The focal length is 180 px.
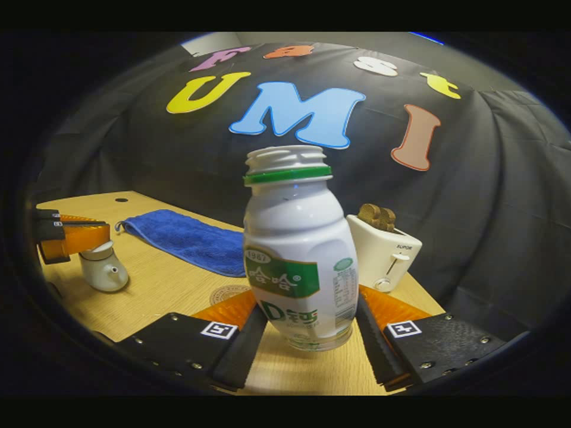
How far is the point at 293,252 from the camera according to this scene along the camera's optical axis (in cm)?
7.2

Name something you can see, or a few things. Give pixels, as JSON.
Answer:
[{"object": "small white teapot", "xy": [102, 273]}, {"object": "water bottle", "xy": [298, 249]}]

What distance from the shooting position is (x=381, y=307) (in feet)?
0.285

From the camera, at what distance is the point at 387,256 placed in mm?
275

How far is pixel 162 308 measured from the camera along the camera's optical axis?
0.447 ft

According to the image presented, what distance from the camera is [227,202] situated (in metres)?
0.529

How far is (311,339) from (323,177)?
0.115 m

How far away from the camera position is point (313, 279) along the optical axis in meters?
0.075

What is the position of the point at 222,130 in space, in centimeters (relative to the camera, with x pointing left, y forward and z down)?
(19.8, 47.0, -29.7)

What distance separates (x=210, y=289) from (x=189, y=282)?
0.115 ft

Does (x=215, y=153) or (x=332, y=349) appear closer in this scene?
(x=332, y=349)

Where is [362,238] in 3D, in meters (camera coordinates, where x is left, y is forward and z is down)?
(-0.144, 0.315, 0.050)

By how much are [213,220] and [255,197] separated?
0.511 m

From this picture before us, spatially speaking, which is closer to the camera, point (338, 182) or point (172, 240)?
point (172, 240)

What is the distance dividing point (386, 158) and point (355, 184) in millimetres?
135

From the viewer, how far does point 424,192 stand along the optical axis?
42.5 centimetres

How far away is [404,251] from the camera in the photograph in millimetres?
271

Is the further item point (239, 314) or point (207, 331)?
point (239, 314)
